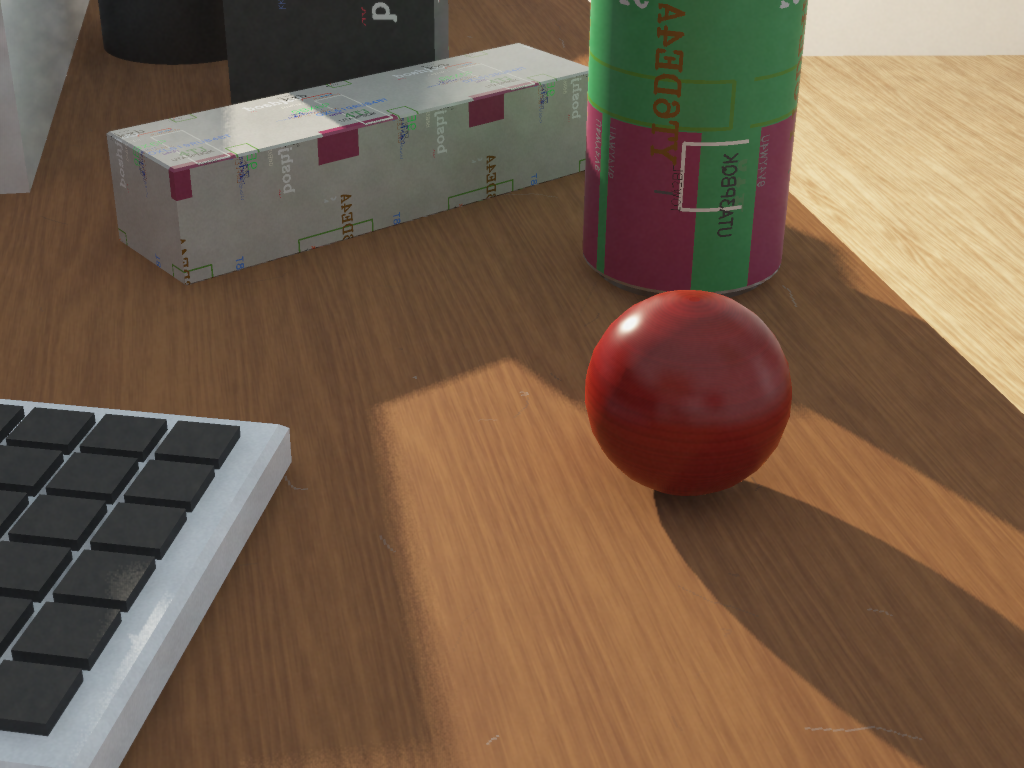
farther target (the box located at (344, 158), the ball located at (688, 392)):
the box
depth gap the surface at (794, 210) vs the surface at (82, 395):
0.13 meters
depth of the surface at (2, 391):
0.42 meters
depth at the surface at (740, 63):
0.44 meters
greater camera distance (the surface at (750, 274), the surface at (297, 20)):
the surface at (297, 20)
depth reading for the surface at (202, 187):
0.47 meters
